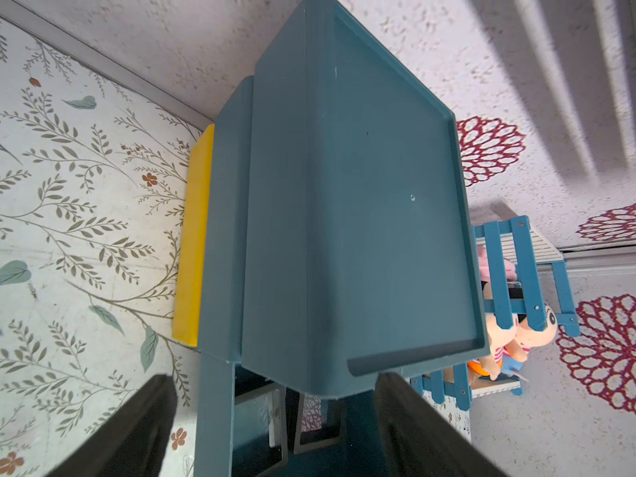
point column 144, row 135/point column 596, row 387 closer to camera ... Point column 144, row 135.
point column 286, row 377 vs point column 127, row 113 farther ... Point column 127, row 113.
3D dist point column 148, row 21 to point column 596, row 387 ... 100.1 centimetres.
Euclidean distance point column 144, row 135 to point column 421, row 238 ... 29.6 centimetres.
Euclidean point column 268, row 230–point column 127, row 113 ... 24.3 centimetres.
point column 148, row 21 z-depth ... 24.6 centimetres.
